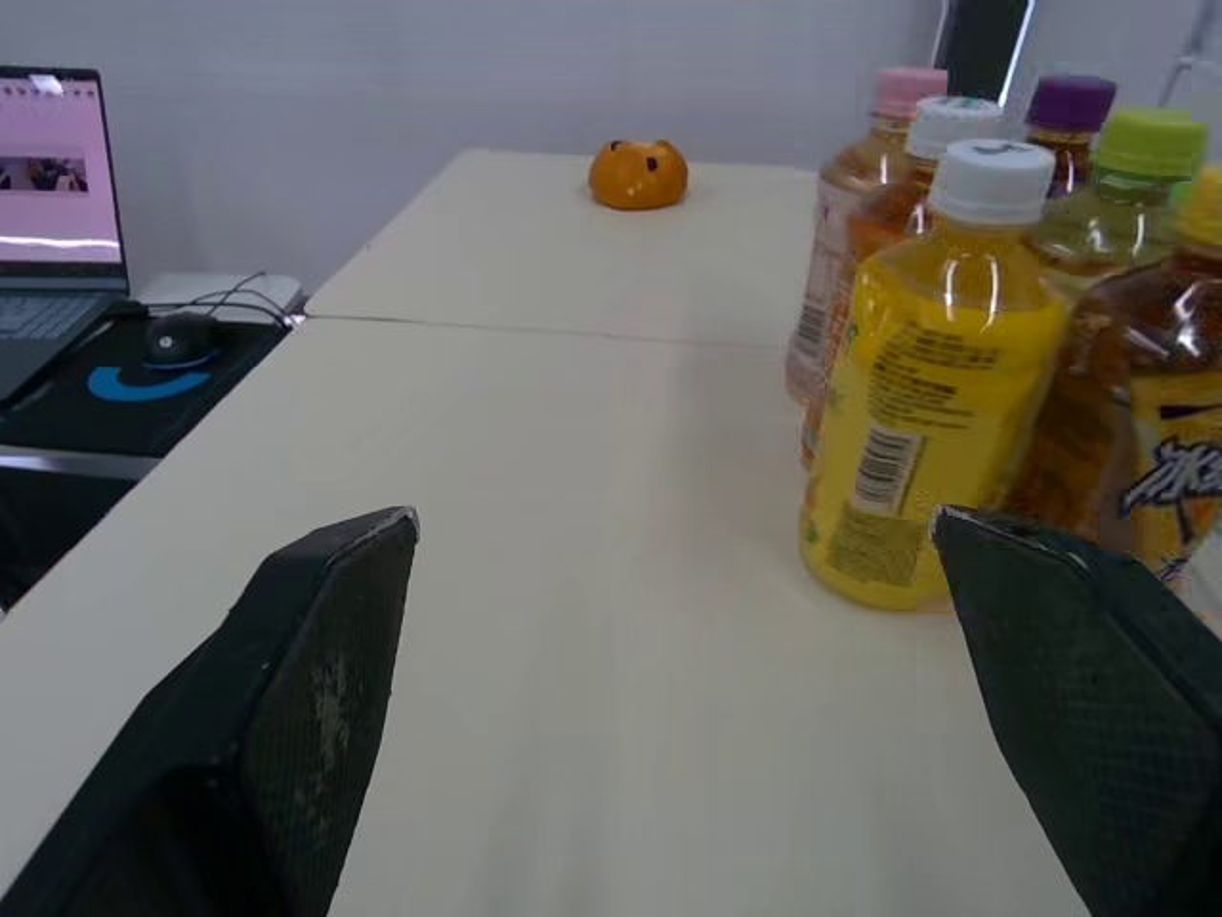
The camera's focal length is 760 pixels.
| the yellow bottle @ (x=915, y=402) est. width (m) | 0.061 |
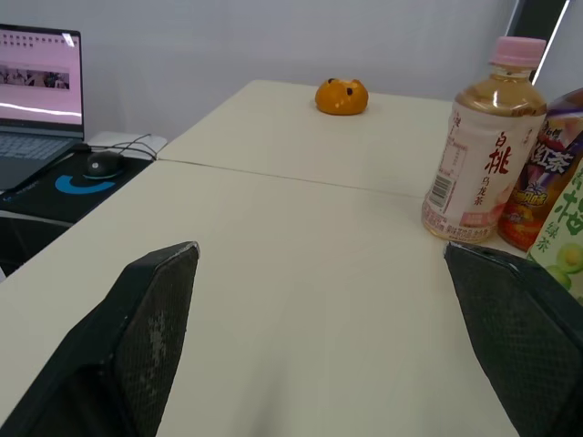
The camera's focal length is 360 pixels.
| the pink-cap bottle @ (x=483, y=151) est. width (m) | 0.061 |
